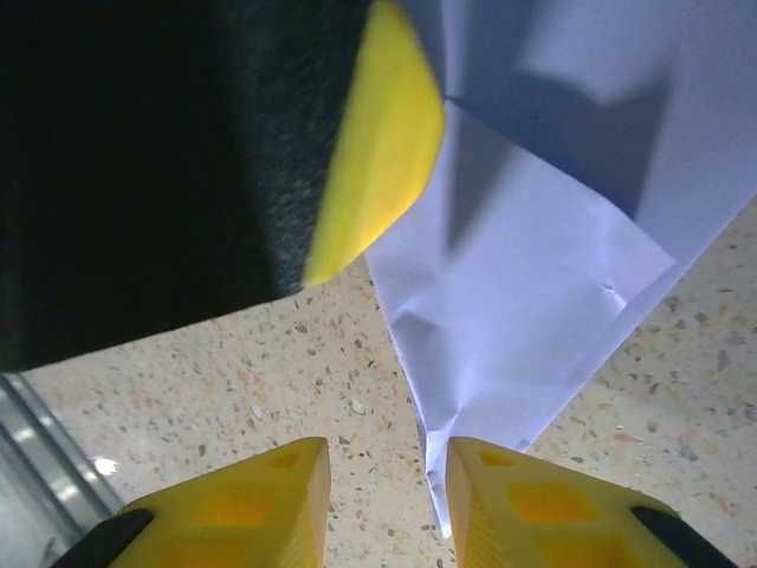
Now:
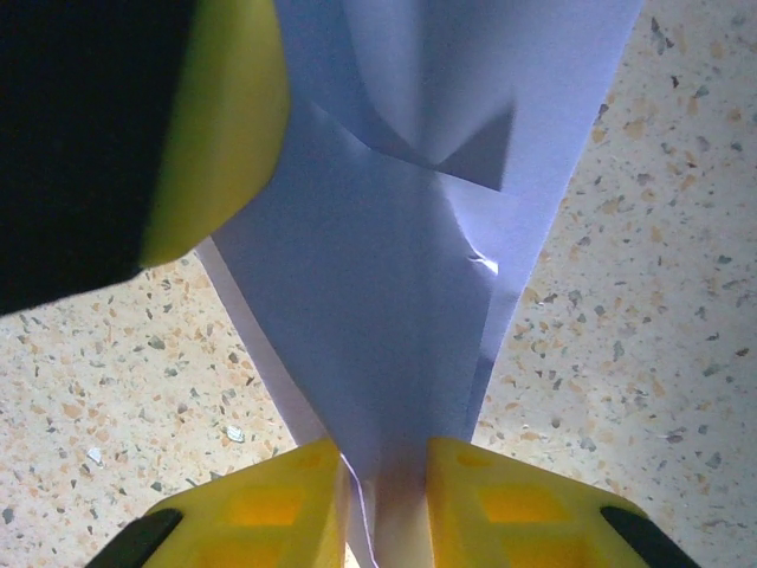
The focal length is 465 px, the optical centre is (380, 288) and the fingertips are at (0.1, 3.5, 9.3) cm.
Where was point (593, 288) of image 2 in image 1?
[693, 294]
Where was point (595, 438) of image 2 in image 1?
[697, 448]
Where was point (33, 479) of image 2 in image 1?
[218, 426]
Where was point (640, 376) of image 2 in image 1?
[750, 389]
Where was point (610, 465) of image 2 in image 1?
[716, 478]
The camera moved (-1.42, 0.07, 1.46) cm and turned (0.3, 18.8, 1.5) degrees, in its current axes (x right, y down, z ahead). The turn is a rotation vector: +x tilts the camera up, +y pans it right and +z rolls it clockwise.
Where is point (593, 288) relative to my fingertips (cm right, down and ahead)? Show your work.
Same point in image 1: (693, 294)
Lens distortion: small
With the camera's turn undone = (693, 294) rotated by (-0.3, -18.8, -1.5) degrees = (506, 290)
Parallax in x = 506 - 593 = -87 px
Pixels from centre = 506 - 380 = 126 px
Depth = (focal length · move right - pixels from centre · move ahead) / parallax = (465 · (-1.42) - 126 · 1.46) / (-87) = (-660.3 - 183.96) / (-87) = -844.26 / (-87) = 9.7 cm
Right of the camera = (x - centre x) · depth / focal length = (593 - 380) · 9.7 / 465 = 4.4 cm
Down from the camera = (y - centre y) · depth / focal length = (288 - 288) · 9.7 / 465 = 0.0 cm
From the fingertips = (right, down, depth) - fingertips = (4.4, 0.0, 9.7) - (0.1, 3.5, 9.3) = (4.3, -3.5, 0.4) cm
Between the fingers? no
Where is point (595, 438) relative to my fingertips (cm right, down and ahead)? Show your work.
Same point in image 1: (697, 448)
Lens distortion: small
With the camera's turn undone = (697, 448) rotated by (-0.3, -18.8, -1.5) degrees = (512, 422)
Parallax in x = 512 - 595 = -83 px
Pixels from centre = 512 - 380 = 132 px
Depth = (focal length · move right - pixels from centre · move ahead) / parallax = (465 · (-1.42) - 132 · 1.46) / (-83) = (-660.3 - 192.72) / (-83) = -853.02 / (-83) = 10.3 cm
Right of the camera = (x - centre x) · depth / focal length = (595 - 380) · 10.3 / 465 = 4.8 cm
Down from the camera = (y - centre y) · depth / focal length = (438 - 288) · 10.3 / 465 = 3.3 cm
From the fingertips = (right, down, depth) - fingertips = (4.8, 3.3, 10.3) - (0.1, 3.5, 9.3) = (4.7, -0.2, 1.0) cm
Between the fingers? maybe
